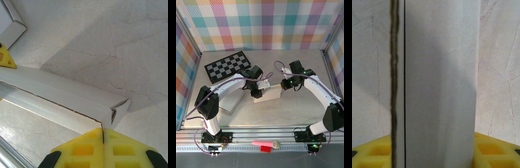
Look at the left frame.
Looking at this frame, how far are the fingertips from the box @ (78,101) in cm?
3.8
